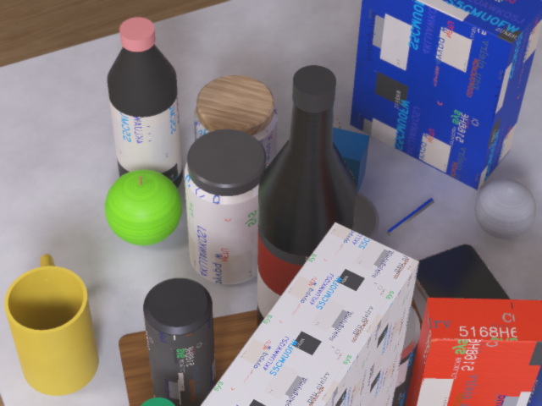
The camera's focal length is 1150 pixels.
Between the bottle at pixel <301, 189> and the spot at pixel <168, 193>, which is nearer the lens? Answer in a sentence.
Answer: The bottle at pixel <301, 189> is nearer the lens.
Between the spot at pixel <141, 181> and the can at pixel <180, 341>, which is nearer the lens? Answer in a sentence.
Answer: The can at pixel <180, 341> is nearer the lens.
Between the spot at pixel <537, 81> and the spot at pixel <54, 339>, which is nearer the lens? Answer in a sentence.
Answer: The spot at pixel <54, 339> is nearer the lens.
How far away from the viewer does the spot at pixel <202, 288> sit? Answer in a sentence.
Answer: It's about 34.9 inches away.
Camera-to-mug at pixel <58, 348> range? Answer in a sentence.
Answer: The mug at pixel <58, 348> sits about 36.4 inches away.
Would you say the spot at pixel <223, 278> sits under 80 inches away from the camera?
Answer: yes
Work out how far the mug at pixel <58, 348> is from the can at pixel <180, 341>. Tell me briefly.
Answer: Roughly 4.6 inches.
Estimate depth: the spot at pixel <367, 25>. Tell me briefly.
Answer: Roughly 42.4 inches.
